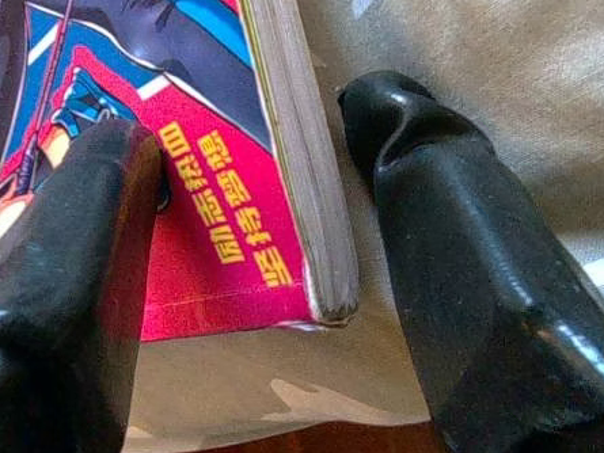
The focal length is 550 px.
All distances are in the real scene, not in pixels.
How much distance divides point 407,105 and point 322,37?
2.5 cm

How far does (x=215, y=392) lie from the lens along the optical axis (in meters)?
0.149

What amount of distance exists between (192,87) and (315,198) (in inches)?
1.20

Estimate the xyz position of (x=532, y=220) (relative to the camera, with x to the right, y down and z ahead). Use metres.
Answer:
(0.027, -0.001, 0.067)

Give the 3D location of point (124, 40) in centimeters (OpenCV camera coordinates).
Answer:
(-3.6, -3.7, 10.4)

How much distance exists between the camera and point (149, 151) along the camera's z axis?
0.093 m

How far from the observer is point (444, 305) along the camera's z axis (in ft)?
0.233

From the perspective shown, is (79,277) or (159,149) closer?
(79,277)

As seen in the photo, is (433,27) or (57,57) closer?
(433,27)

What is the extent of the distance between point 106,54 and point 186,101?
0.027 m

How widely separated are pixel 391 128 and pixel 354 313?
1.23 inches

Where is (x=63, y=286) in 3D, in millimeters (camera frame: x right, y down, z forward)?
(-25, 6, 54)

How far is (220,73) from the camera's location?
0.296ft

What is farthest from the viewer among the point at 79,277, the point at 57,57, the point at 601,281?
the point at 57,57

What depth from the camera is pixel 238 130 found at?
0.296 ft

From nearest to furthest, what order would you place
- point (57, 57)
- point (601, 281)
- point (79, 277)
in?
point (79, 277)
point (601, 281)
point (57, 57)

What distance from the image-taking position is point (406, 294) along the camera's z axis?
0.085 m

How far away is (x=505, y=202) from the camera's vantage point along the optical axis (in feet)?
0.227

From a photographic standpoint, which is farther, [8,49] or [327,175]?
[8,49]

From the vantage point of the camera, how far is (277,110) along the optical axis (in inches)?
3.38

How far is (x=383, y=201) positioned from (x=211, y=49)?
0.128ft

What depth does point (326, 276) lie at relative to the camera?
0.288 feet
